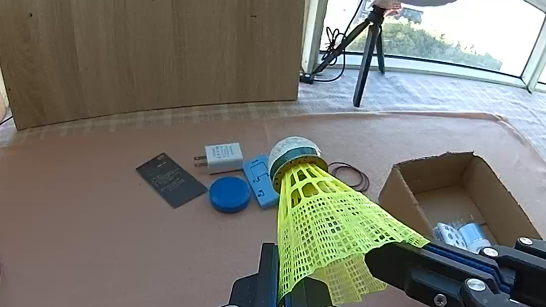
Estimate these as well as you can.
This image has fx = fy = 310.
If a tool must reach the blue lid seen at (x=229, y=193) from the side facing the shuttlecock, is that right or left, from the camera's view? Answer: right
In an unaltered print of this photo, which half, right or left, should you tell a friend to check for the cardboard box seen at (x=455, y=186)? Answer: right
If the blue lid and the shuttlecock were towed in a line straight toward the camera, would the shuttlecock be in front? Answer: yes
In a mirror-image copy of the picture, is the shuttlecock farther left than the blue lid? Answer: yes
